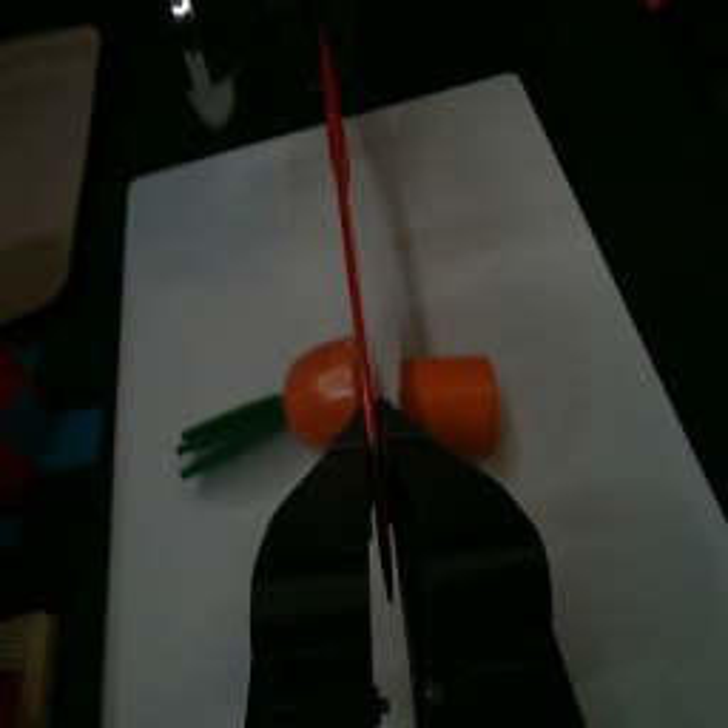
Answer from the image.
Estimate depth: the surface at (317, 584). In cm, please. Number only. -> 7.1
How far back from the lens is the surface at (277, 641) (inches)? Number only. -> 2.7
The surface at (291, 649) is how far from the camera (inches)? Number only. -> 2.8
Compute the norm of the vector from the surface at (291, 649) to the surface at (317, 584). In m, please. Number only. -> 0.008
